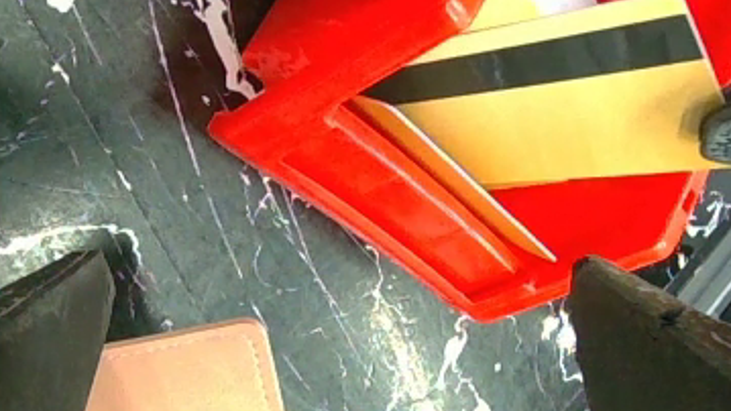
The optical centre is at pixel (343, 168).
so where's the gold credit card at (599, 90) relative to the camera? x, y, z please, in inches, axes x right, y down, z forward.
[2.3, -0.7, 7.0]
